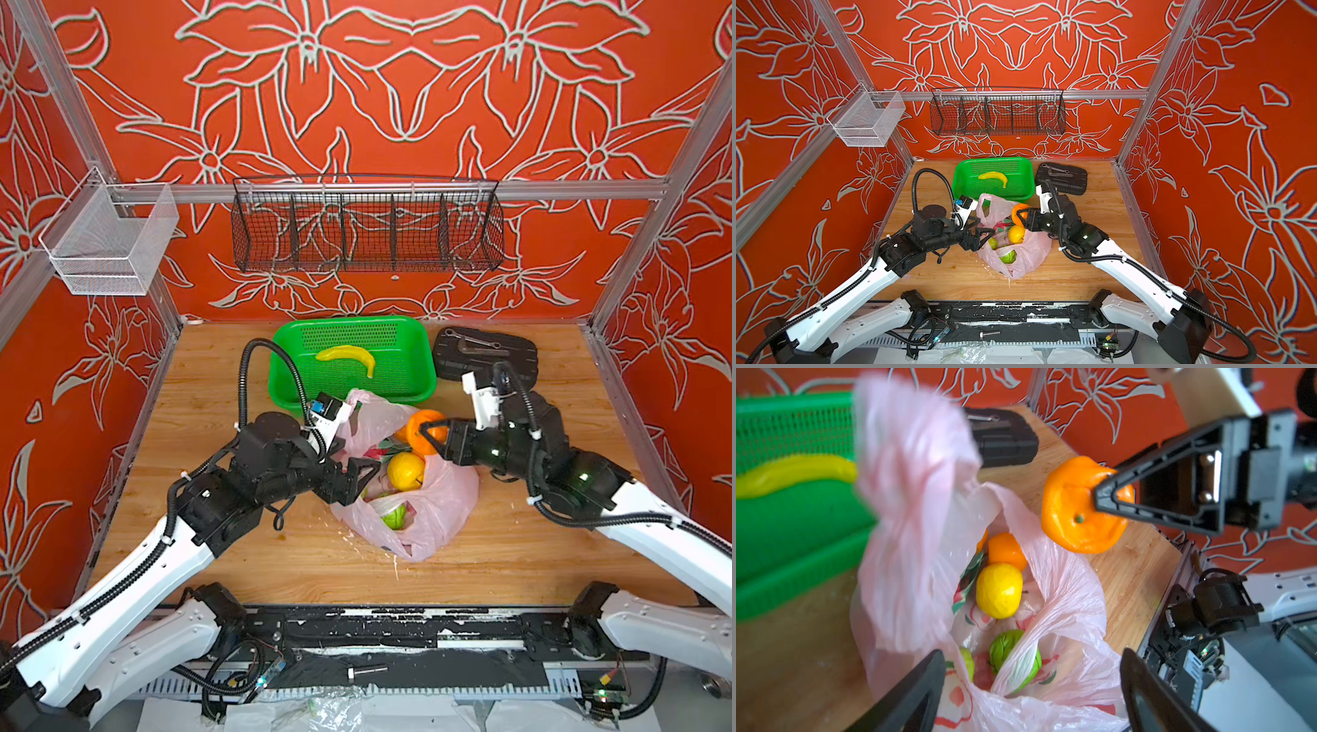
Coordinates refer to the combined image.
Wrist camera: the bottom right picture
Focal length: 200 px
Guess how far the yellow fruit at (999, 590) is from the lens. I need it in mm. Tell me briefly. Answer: The camera is 287 mm from the yellow fruit at (999, 590).
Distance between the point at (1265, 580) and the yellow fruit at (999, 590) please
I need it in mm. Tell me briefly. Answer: Best guess: 416 mm.
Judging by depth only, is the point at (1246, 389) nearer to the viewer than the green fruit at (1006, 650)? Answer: Yes.
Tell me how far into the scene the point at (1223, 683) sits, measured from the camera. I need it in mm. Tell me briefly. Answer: Close to 408 mm.
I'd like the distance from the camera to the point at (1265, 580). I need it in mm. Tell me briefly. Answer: It's about 320 mm away.
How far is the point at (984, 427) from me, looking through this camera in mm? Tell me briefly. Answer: Roughly 458 mm.
